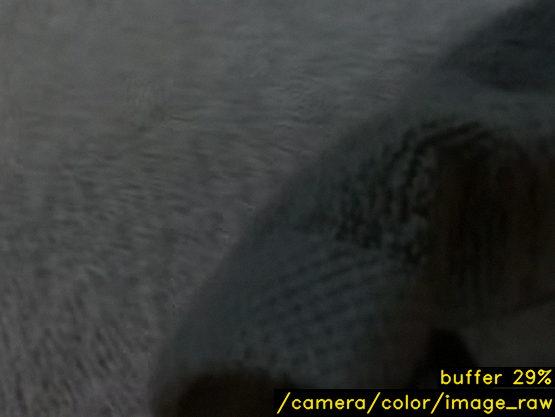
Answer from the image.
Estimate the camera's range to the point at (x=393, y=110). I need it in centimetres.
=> 20.9
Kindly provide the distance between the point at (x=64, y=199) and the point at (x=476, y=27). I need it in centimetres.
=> 9.9
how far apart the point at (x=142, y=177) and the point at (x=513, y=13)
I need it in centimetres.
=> 9.0
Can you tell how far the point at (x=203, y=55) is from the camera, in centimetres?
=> 21.6
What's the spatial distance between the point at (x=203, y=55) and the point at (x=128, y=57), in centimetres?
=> 1.7
